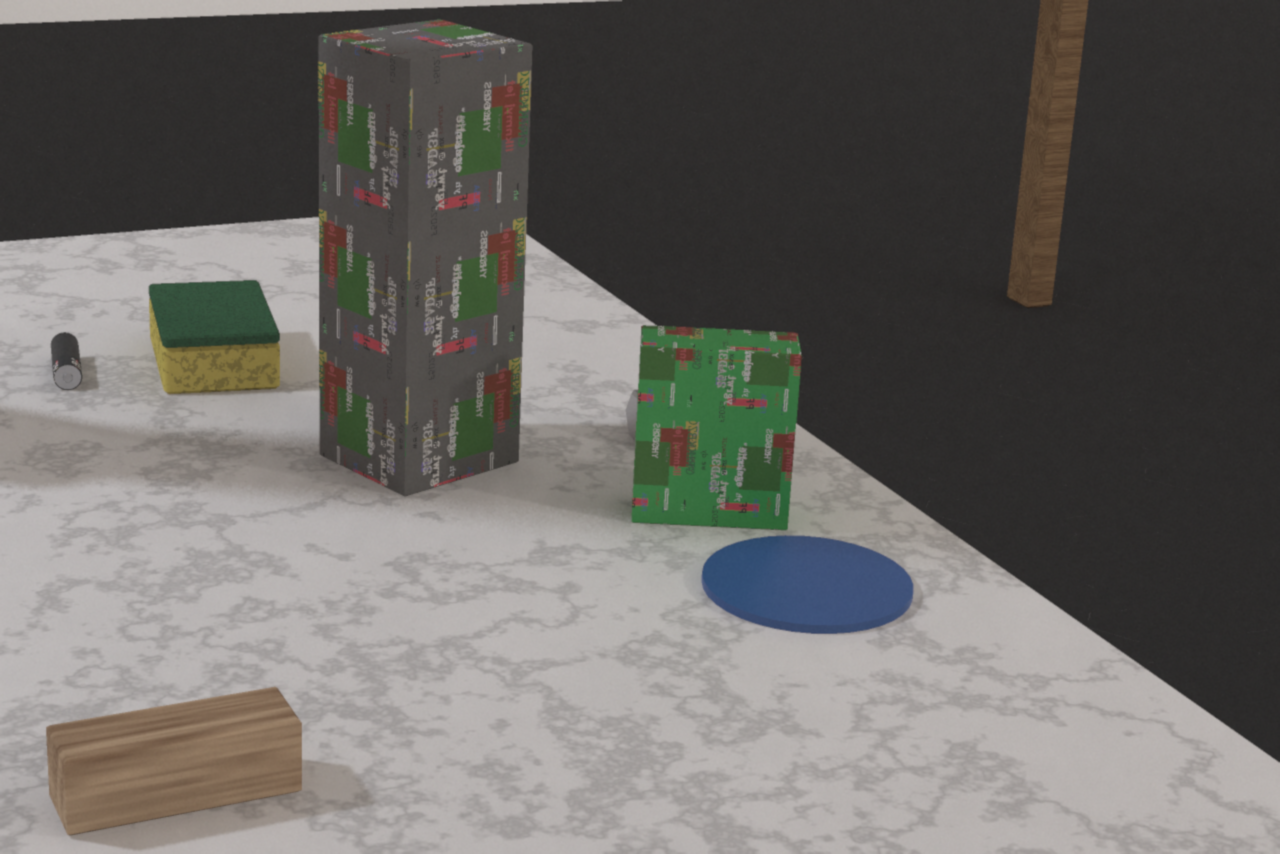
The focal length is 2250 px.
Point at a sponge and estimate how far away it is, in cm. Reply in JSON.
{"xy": [213, 337], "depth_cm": 113.3}
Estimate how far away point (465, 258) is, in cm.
101.4
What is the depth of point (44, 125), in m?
4.26
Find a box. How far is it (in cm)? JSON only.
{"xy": [715, 427], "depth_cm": 99.9}
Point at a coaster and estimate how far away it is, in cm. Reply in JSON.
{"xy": [807, 584], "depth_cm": 95.5}
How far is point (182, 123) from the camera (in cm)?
433.2
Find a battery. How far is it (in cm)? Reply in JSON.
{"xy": [66, 361], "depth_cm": 113.5}
